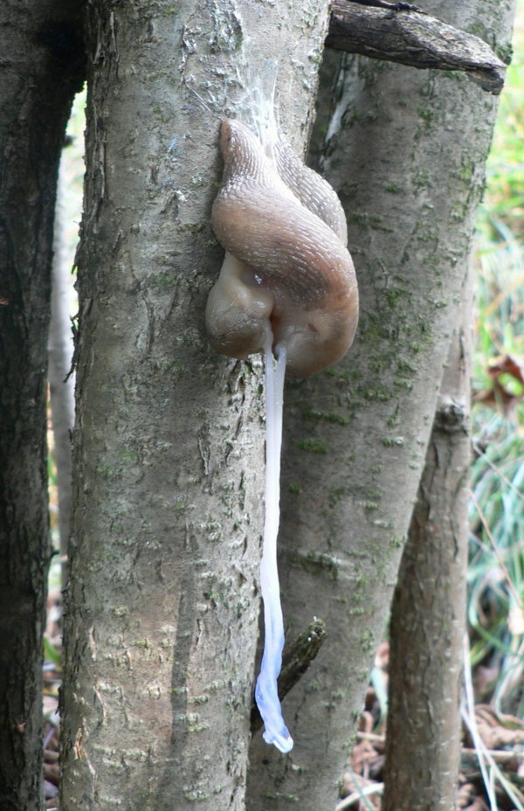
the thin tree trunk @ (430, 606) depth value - 0.53 metres
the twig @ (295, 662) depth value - 0.37 metres
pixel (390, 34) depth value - 0.39 metres
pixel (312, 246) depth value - 0.32 metres
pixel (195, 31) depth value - 0.34 metres
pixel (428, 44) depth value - 0.38 metres
